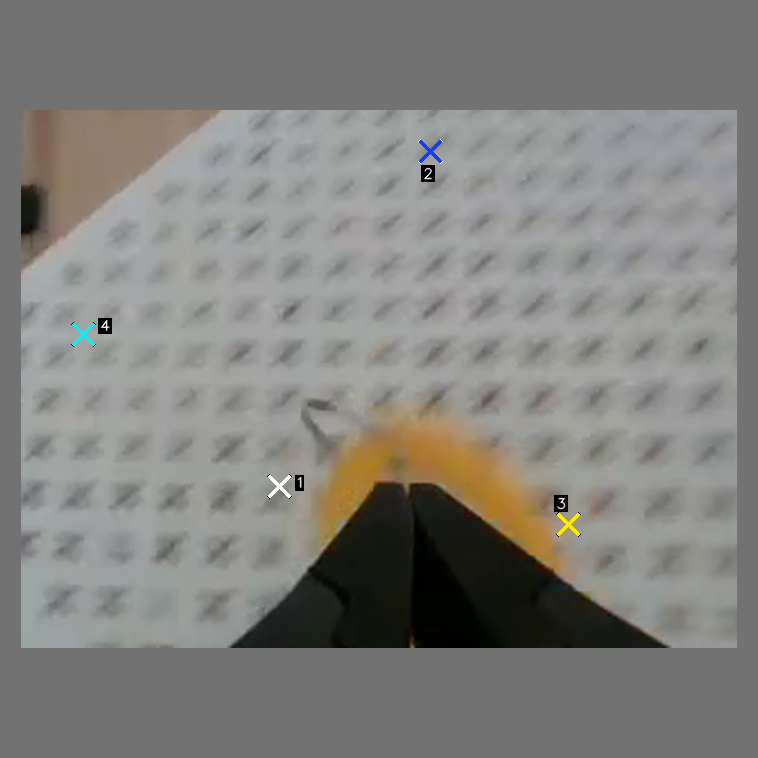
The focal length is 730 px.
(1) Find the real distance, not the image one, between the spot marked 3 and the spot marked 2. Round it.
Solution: 4 in
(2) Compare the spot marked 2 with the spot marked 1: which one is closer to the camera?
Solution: the spot marked 1
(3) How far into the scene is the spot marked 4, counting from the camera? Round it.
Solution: 7 in
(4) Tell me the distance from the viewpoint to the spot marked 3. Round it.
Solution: 6 in
